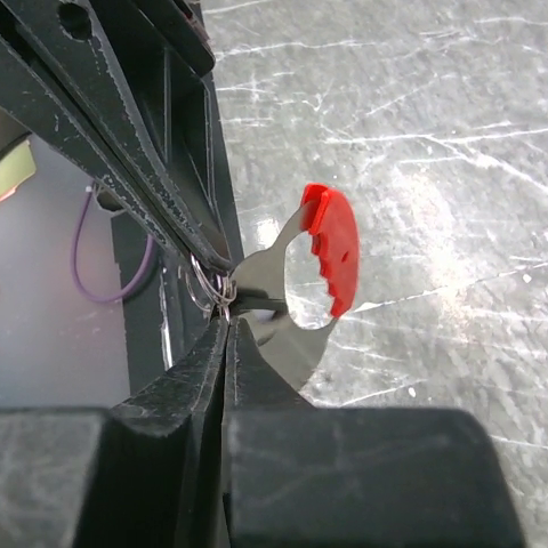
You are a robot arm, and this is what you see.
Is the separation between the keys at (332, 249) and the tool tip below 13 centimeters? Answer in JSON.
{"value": true}
